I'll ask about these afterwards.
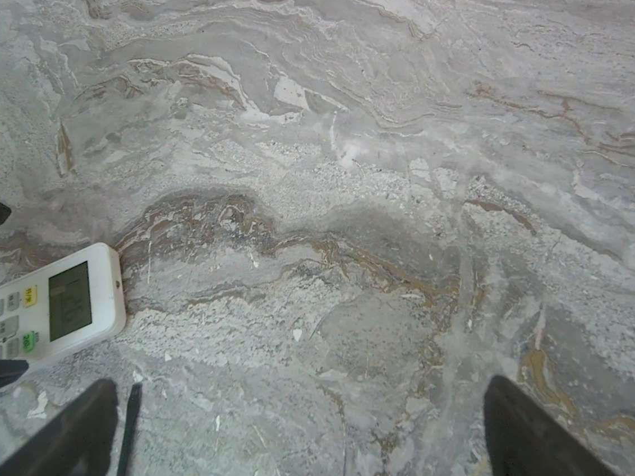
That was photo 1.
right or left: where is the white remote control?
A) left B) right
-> A
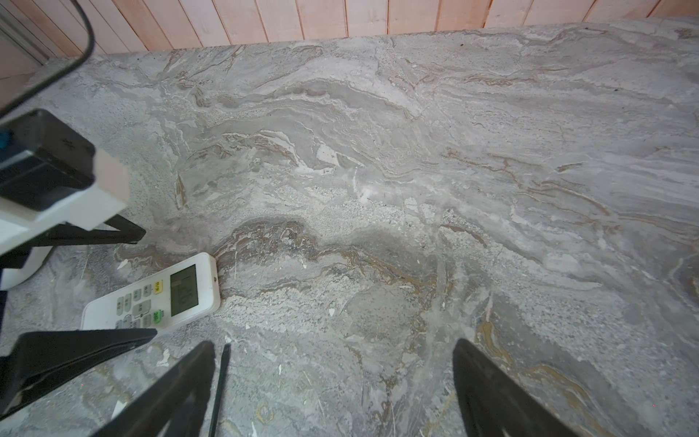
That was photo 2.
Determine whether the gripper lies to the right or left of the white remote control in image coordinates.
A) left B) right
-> B
